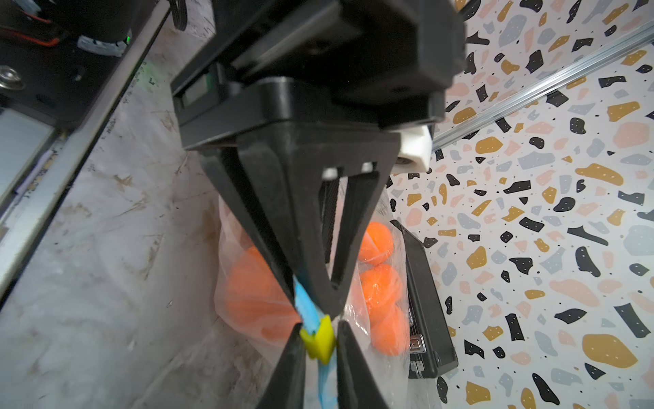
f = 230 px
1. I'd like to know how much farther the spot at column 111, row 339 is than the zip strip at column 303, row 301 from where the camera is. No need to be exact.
~6 cm
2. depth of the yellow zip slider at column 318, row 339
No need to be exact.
~8 cm
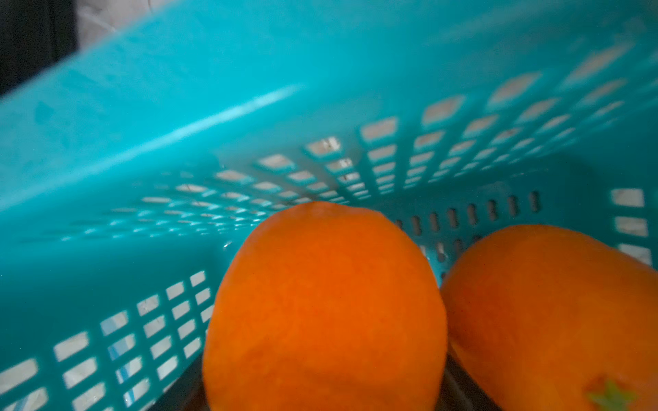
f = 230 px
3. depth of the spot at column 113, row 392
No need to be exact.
~10 cm
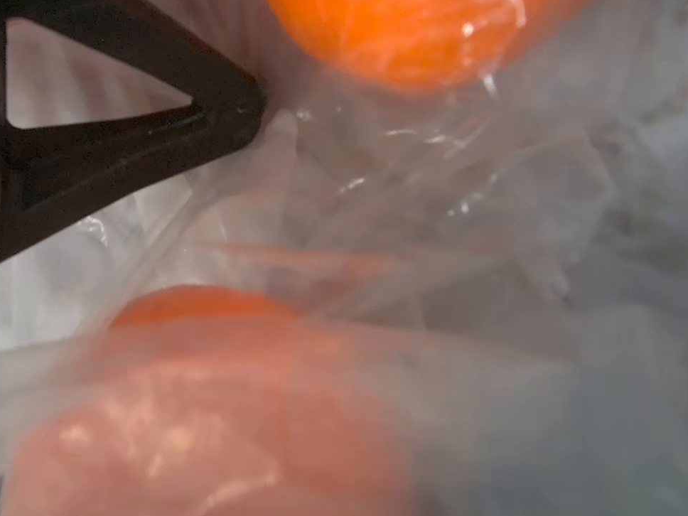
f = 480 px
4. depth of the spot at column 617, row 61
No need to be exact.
~11 cm
